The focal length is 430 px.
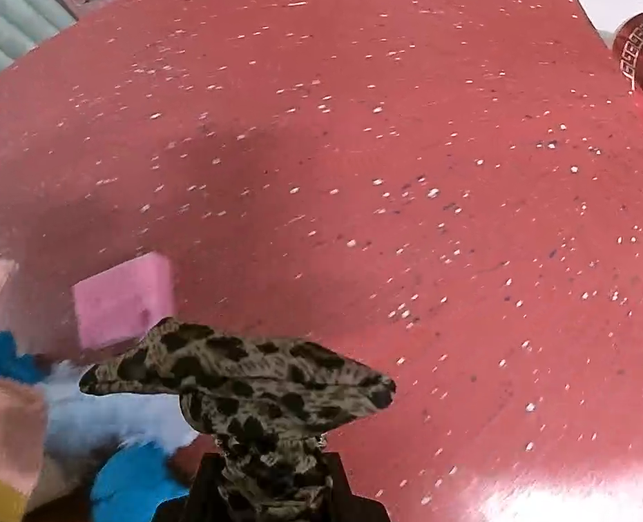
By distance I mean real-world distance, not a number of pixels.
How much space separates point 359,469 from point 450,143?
0.651 feet

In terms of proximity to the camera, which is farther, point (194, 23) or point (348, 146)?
point (194, 23)

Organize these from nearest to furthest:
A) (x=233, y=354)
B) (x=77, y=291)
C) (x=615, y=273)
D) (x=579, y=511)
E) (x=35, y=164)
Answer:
(x=233, y=354) < (x=579, y=511) < (x=615, y=273) < (x=77, y=291) < (x=35, y=164)

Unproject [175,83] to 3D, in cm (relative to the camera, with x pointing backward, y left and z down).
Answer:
(-31.7, 11.3, -15.2)

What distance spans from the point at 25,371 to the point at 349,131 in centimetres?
27.6

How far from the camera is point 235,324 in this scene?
0.803 ft

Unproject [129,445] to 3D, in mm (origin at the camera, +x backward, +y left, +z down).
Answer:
(-199, 105, 98)

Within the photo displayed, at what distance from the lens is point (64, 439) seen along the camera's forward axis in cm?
21.4

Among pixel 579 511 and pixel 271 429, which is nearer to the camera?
pixel 271 429

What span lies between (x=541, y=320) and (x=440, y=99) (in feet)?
0.496

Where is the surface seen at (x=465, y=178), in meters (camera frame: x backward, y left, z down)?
(-0.243, -0.086, -0.052)

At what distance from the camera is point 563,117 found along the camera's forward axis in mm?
242

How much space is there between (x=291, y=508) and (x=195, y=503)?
0.022 metres

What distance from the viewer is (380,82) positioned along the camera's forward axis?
27.4 cm

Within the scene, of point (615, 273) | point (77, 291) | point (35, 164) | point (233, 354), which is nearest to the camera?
point (233, 354)

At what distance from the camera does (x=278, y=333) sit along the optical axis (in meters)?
0.237

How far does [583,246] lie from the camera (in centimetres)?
21.7

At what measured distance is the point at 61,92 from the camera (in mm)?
359

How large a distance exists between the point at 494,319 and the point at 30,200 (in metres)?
0.381

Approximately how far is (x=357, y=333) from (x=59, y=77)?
1.350 ft

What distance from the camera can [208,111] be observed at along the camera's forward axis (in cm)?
29.8

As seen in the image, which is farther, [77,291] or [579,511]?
[77,291]

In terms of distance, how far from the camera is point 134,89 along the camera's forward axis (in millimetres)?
328
